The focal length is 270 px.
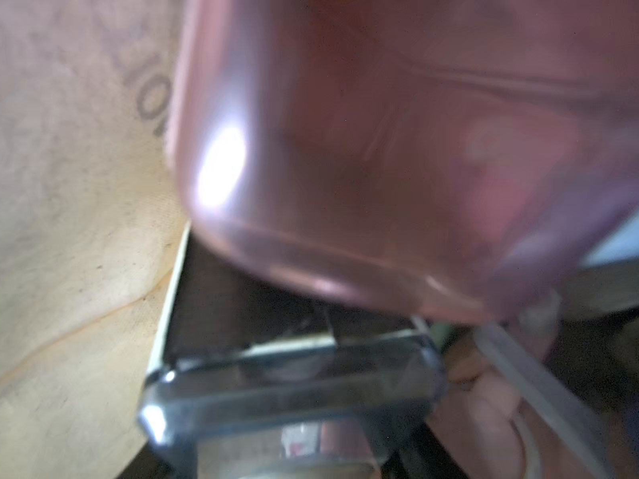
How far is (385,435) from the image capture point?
61 millimetres

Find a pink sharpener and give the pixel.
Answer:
(390, 144)

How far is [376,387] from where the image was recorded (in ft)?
0.174

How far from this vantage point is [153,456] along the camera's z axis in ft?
0.185

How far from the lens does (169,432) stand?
4.6cm

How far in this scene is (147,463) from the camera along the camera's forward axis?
0.058 metres

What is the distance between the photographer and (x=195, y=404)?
4.5cm
